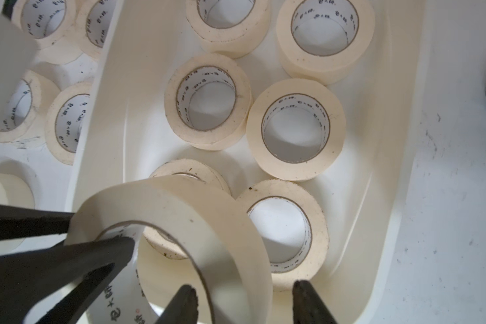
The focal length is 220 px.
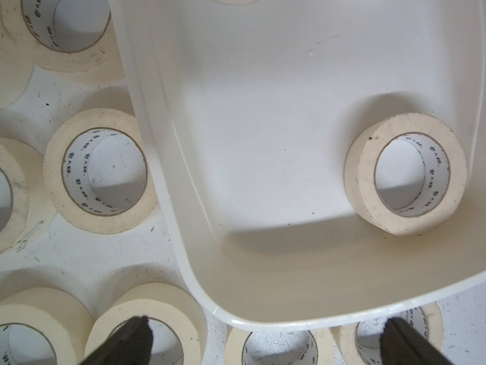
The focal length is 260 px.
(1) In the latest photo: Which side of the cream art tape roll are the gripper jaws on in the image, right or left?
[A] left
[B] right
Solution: [B] right
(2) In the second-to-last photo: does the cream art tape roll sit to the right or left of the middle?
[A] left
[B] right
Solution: [B] right
